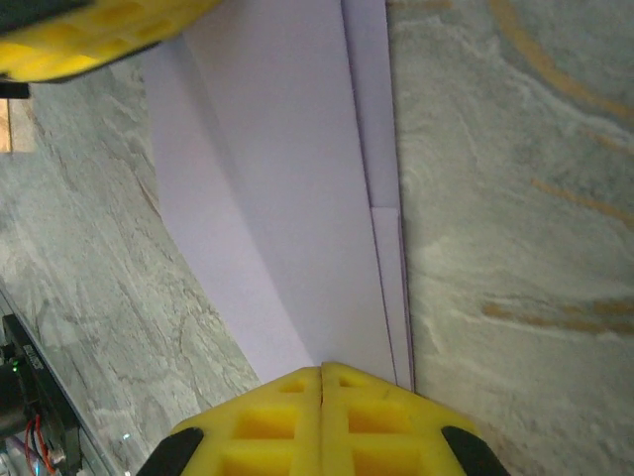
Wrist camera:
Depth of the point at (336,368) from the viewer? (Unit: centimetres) 8.7 cm.
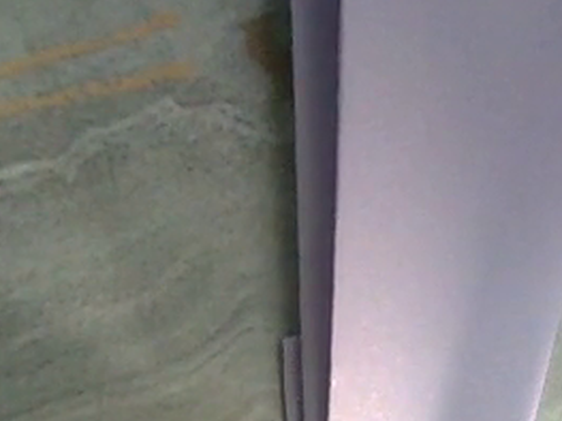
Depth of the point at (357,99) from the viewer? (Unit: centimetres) 7.4 cm.
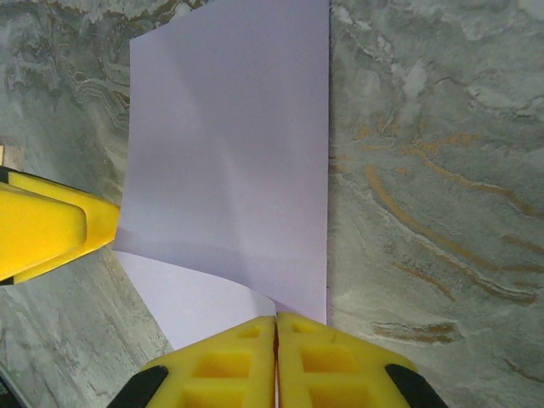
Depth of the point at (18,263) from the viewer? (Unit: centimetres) 11.1 cm.
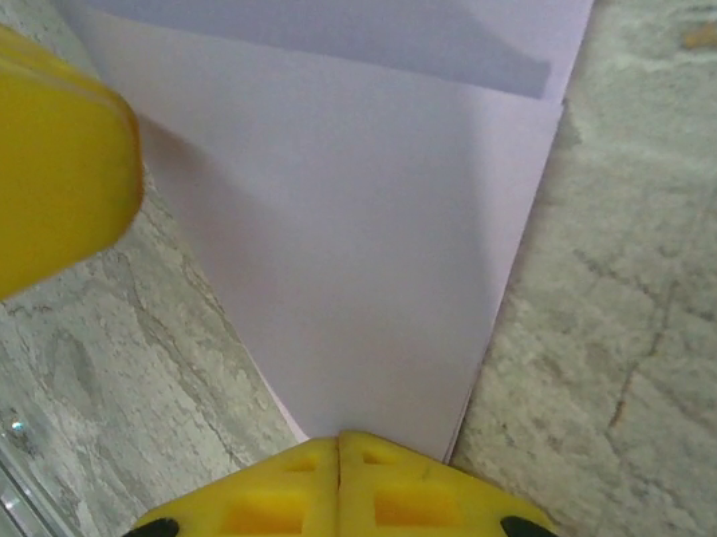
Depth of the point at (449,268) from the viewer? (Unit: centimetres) 7.4 cm.
